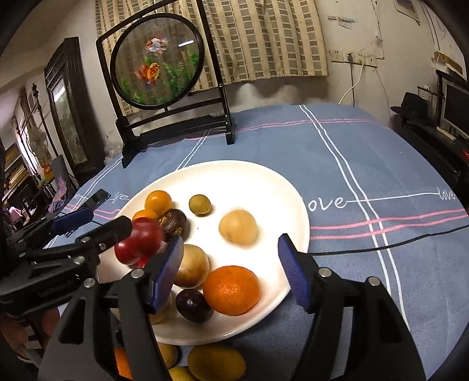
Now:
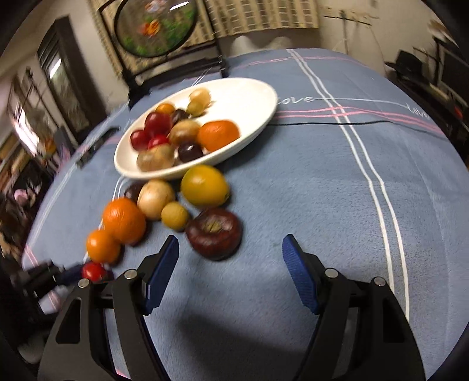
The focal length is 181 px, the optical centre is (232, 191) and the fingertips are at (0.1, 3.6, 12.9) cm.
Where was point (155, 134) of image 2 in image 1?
[143, 256]
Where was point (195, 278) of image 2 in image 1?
out of view
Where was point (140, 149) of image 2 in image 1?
[128, 263]
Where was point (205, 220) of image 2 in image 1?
out of view
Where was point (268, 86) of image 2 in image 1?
[289, 183]
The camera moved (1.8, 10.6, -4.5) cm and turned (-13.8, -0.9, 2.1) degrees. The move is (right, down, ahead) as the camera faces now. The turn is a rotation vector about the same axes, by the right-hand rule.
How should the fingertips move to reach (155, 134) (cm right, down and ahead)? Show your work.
In image 1: (143, 256)
Lens distortion: too large to triangulate
Depth by eye ≈ 22.3 cm
Right of the camera ≈ -10.5 cm
Down from the camera ≈ -7.8 cm
Offset = (right, down, depth) - fingertips = (-10.5, -7.8, 22.3) - (0.1, 3.6, 12.9) = (-10.6, -11.4, 9.4) cm
Between the fingers? no
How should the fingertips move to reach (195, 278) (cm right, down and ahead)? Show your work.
In image 1: out of view, so can't triangulate
Depth by eye ≈ 12.4 cm
Right of the camera ≈ -2.8 cm
Down from the camera ≈ 6.7 cm
Offset = (right, down, depth) - fingertips = (-2.8, 6.7, 12.4) - (0.1, 3.6, 12.9) = (-2.9, 3.1, -0.5) cm
Between the fingers? no
